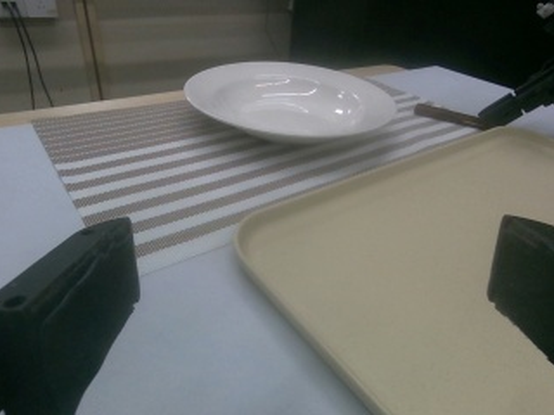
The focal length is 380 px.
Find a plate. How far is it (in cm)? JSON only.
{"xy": [293, 102], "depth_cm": 43.0}
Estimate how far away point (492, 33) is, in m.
0.949
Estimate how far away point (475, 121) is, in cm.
43.5
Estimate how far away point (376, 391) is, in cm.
15.8
